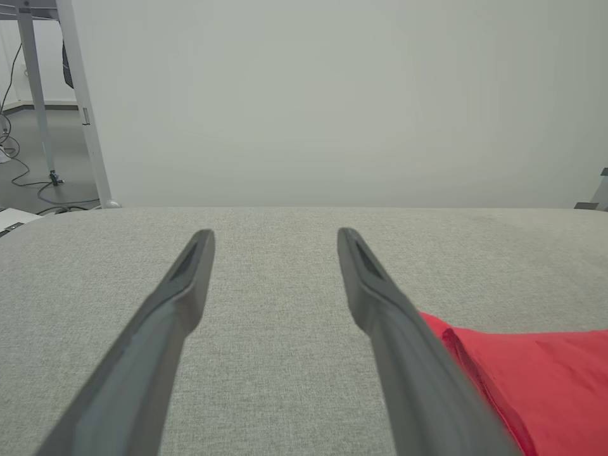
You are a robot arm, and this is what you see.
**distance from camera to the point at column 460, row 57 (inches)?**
23 inches

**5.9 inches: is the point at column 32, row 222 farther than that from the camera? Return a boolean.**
true

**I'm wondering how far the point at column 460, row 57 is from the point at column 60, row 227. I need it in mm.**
698 millimetres

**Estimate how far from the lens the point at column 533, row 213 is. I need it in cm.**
53 centimetres

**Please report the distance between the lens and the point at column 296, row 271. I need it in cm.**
32 centimetres

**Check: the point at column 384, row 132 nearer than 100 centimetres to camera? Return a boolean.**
true

